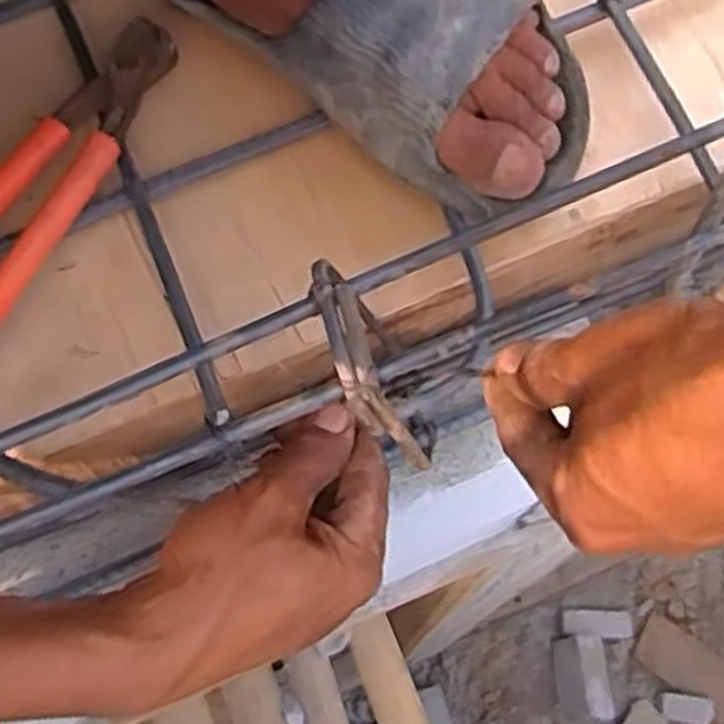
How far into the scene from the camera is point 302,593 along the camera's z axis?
0.34 metres

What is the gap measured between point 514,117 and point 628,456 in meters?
0.23

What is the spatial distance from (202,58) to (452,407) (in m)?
0.23

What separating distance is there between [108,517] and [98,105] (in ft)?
0.68

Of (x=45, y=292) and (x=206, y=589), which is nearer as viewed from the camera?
(x=206, y=589)

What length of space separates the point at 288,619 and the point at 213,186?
0.23 m

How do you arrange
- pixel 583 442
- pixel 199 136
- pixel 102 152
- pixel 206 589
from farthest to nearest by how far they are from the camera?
pixel 199 136 > pixel 102 152 > pixel 206 589 > pixel 583 442

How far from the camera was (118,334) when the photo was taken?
463 mm

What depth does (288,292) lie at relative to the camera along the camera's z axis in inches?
18.24

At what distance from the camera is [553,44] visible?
18.01 inches

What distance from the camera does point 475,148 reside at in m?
0.43

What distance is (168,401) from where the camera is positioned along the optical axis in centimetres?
44.8

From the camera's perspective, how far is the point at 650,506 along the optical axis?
254 mm

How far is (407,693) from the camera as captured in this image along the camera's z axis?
1.02 m

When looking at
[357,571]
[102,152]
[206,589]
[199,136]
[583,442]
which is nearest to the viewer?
[583,442]

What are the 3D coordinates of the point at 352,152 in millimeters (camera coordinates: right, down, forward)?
(-5, -109, 491)

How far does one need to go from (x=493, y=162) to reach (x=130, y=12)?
0.714ft

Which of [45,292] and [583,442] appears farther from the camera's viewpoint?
[45,292]

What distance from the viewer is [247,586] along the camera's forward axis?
13.06 inches

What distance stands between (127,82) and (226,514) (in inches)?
9.22

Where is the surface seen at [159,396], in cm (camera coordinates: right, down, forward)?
(-9.6, 1.6, 44.2)

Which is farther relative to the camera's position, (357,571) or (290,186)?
(290,186)

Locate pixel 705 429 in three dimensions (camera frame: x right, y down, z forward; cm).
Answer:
(8.2, 1.6, 23.1)
